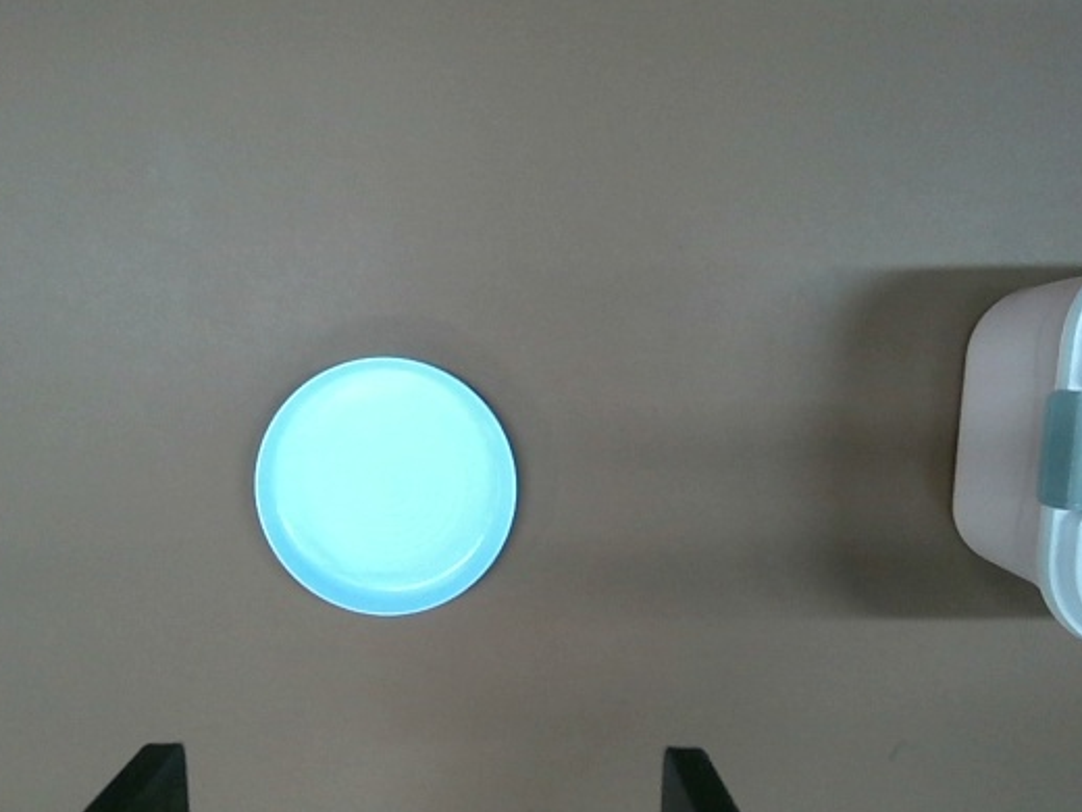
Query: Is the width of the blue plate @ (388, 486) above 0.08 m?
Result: yes
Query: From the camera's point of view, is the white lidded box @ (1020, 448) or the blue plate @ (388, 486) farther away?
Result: the blue plate
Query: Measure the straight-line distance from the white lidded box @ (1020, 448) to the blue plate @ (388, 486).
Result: approx. 0.411 m
